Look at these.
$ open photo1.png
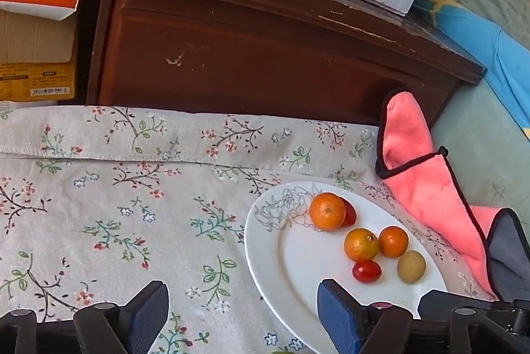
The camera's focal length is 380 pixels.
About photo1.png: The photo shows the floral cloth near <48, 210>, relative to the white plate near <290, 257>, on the left.
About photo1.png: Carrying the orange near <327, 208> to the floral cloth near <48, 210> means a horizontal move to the left in the frame.
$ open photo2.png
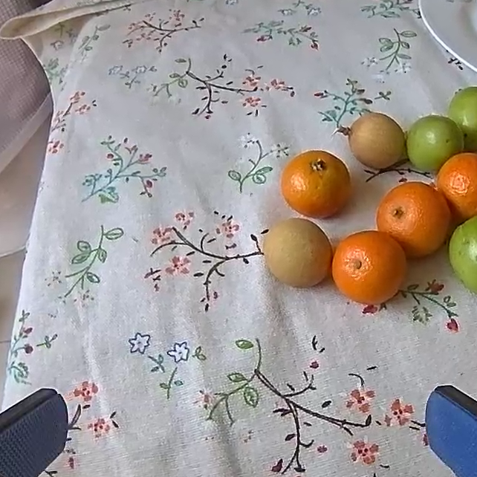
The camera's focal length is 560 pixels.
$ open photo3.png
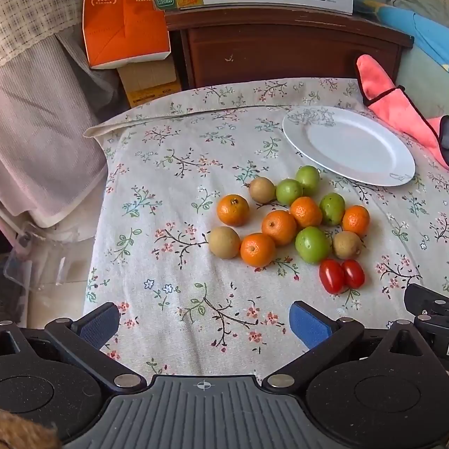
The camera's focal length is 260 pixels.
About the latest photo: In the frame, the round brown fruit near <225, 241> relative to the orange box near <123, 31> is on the right.
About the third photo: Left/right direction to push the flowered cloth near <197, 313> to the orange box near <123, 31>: left.
